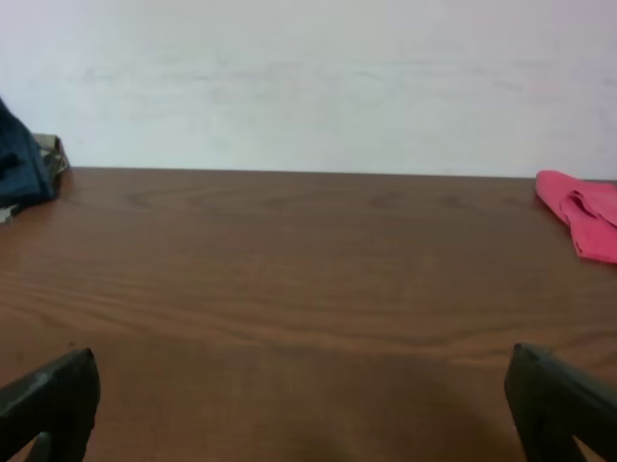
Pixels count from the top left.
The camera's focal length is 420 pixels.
From the camera, how far is pixel (x=364, y=36)?
a) 0.510 m
b) 0.327 m
a
From the camera, how far is pixel (x=428, y=370)?
a) 0.303 m
b) 0.602 m
c) 1.196 m
a
From the camera, how far is pixel (x=451, y=420)?
a) 0.158 m
b) 0.267 m
b
From the camera, how far is pixel (x=235, y=399)?
a) 0.285 m
b) 0.619 m
a
From the camera, how far is pixel (x=525, y=434)?
a) 0.043 m
b) 0.022 m
c) 0.085 m
d) 0.169 m
c
From the camera, how far is pixel (x=22, y=217)?
a) 0.143 m
b) 0.273 m
c) 0.075 m
d) 0.521 m
d
what is distance of pixel (x=472, y=80) to the camera
a) 0.836 m
b) 0.519 m
c) 0.323 m
b
Pixel (x=364, y=36) and pixel (x=451, y=420): distance?
a) 0.434 m
b) 0.293 m
a
